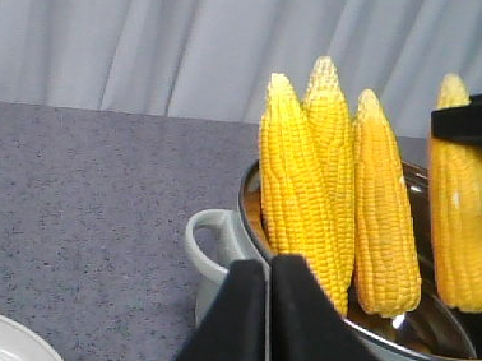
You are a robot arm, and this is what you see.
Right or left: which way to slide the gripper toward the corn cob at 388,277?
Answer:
right
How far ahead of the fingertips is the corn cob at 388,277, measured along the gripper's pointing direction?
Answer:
292 millimeters
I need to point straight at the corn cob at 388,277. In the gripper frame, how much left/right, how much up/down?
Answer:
right by 95 millimeters; down by 191 millimeters
